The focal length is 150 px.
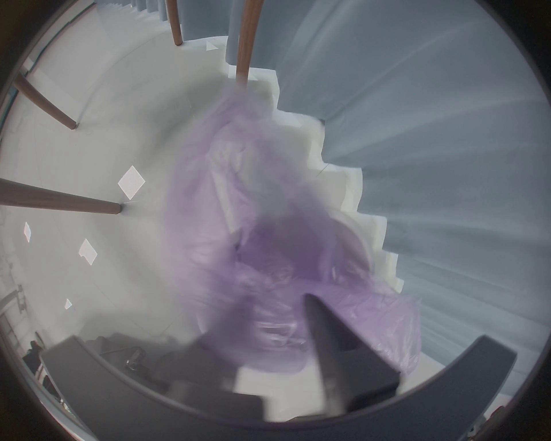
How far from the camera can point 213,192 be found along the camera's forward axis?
0.329 m

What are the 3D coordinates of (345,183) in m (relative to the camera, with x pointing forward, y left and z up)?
(0.434, -0.220, 0.116)

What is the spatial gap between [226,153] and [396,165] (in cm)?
41.9

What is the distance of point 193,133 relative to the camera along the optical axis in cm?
30.0

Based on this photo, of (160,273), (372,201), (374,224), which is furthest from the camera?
(374,224)

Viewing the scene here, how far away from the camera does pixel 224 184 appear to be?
335 mm

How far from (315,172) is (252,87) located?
30.5 cm

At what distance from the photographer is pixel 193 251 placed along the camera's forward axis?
0.324m

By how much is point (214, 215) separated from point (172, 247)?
0.130 m

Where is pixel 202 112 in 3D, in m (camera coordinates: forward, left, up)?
(0.300, 0.183, 0.273)

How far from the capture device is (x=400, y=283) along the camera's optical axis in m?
0.545

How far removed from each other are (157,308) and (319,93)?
657 millimetres

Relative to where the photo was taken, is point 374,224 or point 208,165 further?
point 374,224

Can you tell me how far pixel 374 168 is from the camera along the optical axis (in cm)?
35.3

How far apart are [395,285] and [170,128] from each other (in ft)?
3.396

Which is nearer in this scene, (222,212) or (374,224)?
(222,212)

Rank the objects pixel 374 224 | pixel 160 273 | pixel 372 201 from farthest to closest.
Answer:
1. pixel 374 224
2. pixel 372 201
3. pixel 160 273

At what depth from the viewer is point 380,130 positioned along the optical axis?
0.193m

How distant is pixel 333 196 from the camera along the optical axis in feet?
1.383

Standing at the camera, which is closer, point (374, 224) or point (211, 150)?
point (211, 150)

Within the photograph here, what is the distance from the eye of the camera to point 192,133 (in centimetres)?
30.0

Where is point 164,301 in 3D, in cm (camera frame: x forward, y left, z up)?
(30.3, 28.8, -21.0)

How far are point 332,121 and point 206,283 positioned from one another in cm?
52.3
